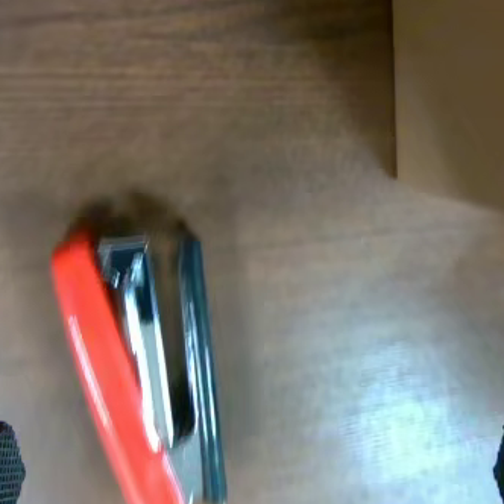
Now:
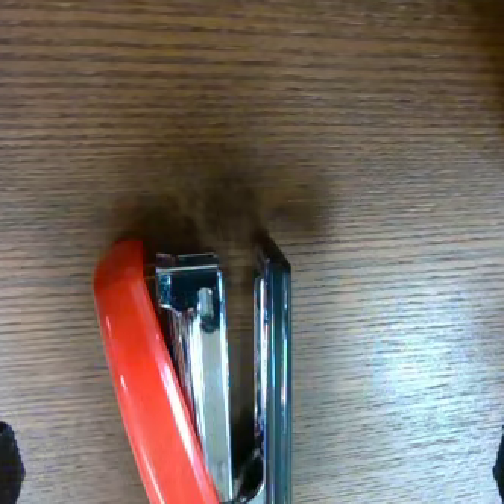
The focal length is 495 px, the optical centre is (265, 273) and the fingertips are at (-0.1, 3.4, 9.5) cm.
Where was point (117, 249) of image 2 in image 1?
[69, 238]
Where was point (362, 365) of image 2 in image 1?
[273, 333]
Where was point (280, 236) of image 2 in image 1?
[195, 225]
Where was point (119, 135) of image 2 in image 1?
[66, 153]
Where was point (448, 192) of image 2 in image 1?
[323, 187]
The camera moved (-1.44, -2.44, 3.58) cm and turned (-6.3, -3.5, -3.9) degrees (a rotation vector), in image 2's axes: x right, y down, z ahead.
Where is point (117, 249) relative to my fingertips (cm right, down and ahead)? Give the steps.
Match in image 1: (69, 238)
Lens distortion: small
With the camera's turn undone = (69, 238) rotated by (6.3, 3.5, 3.9) degrees = (105, 172)
Shift in y = 172 - 249 = -77 px
Pixels from centre = 172 - 273 = -101 px
Depth = (focal length * move down - pixels from centre * move ahead) / shift = (495 * (-2.44) - (-101) * 3.58) / (-77) = (-1207.8 - (-361.58)) / (-77) = -846.22 / (-77) = 11.0 cm
Right of the camera = (x - centre x) * depth / focal length = (117 - 265) * 11.0 / 495 = -3.3 cm
Down from the camera = (y - centre y) * depth / focal length = (249 - 273) * 11.0 / 495 = -0.5 cm
Offset = (right, down, depth) - fingertips = (-3.3, -0.5, 11.0) - (-0.1, 3.4, 9.5) = (-3.2, -3.9, 1.5) cm
Between the fingers? no
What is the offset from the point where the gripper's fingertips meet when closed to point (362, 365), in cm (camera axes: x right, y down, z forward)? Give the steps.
Match in image 1: (273, 333)
Lens distortion: small
With the camera's turn undone = (273, 333) rotated by (6.3, 3.5, 3.9) degrees = (301, 280)
Shift in y = 280 - 365 = -85 px
Pixels from centre = 280 - 273 = 7 px
Depth = (focal length * move down - pixels from centre * move ahead) / shift = (495 * (-2.44) - 7 * 3.58) / (-85) = (-1207.8 - 25.06) / (-85) = -1232.86 / (-85) = 14.5 cm
Right of the camera = (x - centre x) * depth / focal length = (362 - 265) * 14.5 / 495 = 2.8 cm
Down from the camera = (y - centre y) * depth / focal length = (365 - 273) * 14.5 / 495 = 2.7 cm
Offset = (right, down, depth) - fingertips = (2.8, 2.7, 14.5) - (-0.1, 3.4, 9.5) = (2.9, -0.7, 5.0) cm
Between the fingers? no
